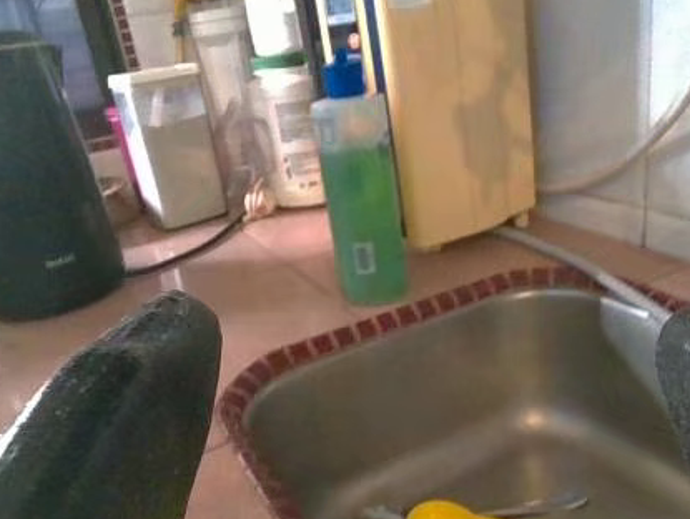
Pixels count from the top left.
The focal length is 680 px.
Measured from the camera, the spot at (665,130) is 53.0 cm away.
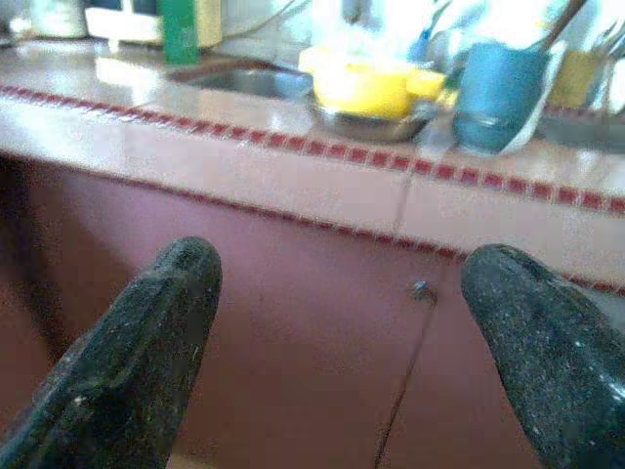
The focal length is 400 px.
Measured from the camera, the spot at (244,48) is 89.3 cm away.
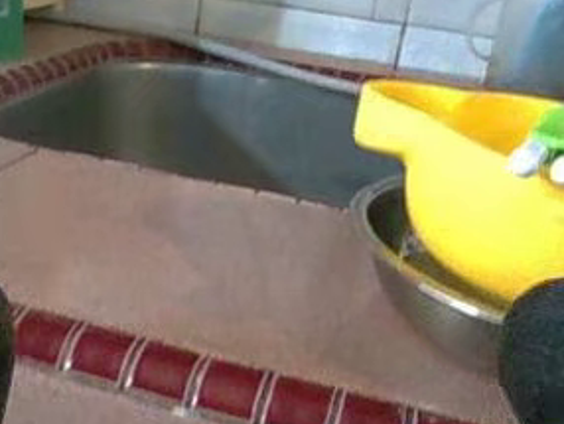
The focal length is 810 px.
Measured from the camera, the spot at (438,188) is 24.3 cm away.
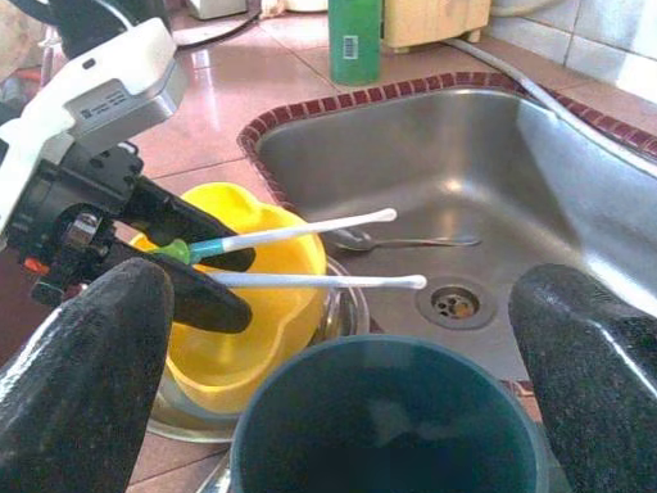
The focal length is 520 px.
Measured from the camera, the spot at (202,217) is 26.7 cm away.
